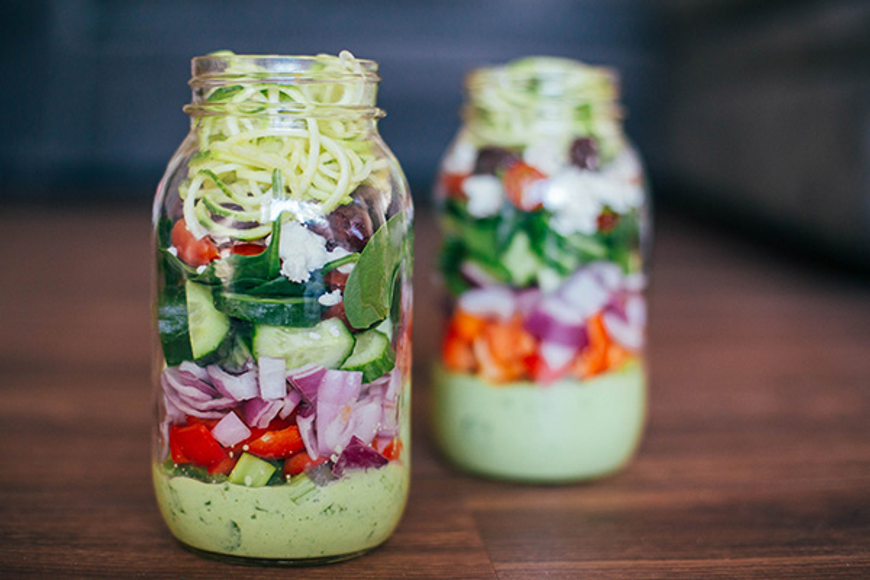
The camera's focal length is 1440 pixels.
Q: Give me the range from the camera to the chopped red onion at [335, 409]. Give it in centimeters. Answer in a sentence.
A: It's about 48.2 centimetres away.
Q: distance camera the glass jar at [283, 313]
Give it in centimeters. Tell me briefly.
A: Approximately 47.3 centimetres.
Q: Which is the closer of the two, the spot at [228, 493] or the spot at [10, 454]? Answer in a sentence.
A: The spot at [228, 493] is nearer the lens.
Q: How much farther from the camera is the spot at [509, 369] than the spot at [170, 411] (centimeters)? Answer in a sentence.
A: The spot at [509, 369] is farther by 10.0 centimetres.
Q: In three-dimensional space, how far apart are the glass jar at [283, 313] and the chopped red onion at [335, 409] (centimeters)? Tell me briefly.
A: Roughly 3.8 centimetres.
